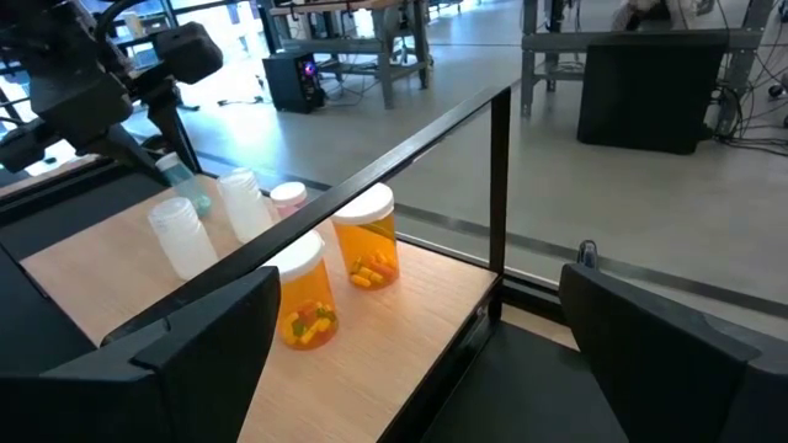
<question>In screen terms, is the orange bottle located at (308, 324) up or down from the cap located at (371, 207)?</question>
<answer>Down</answer>
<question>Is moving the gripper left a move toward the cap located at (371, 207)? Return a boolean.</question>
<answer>True</answer>
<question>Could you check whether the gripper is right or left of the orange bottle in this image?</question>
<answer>Right</answer>
